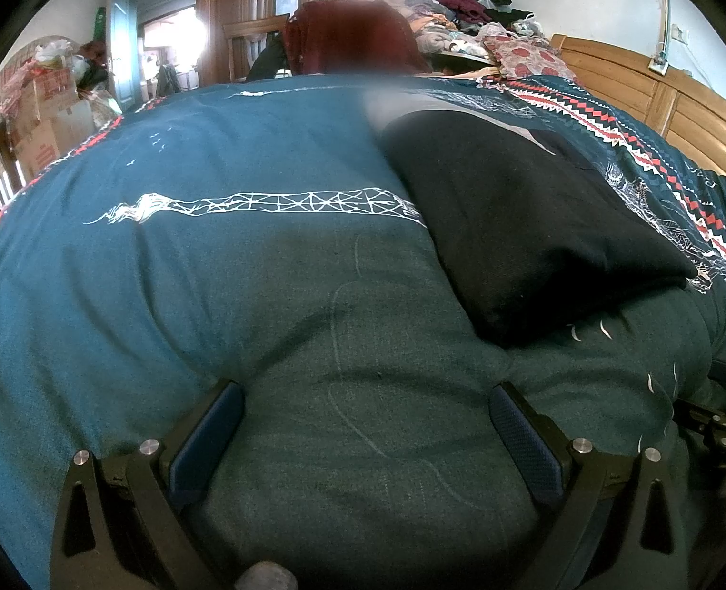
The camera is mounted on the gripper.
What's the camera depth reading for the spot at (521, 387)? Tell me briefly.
Looks like 10.2 cm.
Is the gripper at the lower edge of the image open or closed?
The gripper is open, with its two fingers spread apart.
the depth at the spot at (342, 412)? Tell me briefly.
Roughly 9.2 cm from the viewpoint.
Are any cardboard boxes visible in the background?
Yes, cardboard boxes are visible in the background on the left.
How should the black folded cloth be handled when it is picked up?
It should be grasped gently through all of its layers so that it does not unfold or catch the fabric beneath it.
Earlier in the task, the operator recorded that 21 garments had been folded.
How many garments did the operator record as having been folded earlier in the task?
21 garments
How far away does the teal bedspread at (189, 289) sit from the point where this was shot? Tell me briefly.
About 11.8 cm.
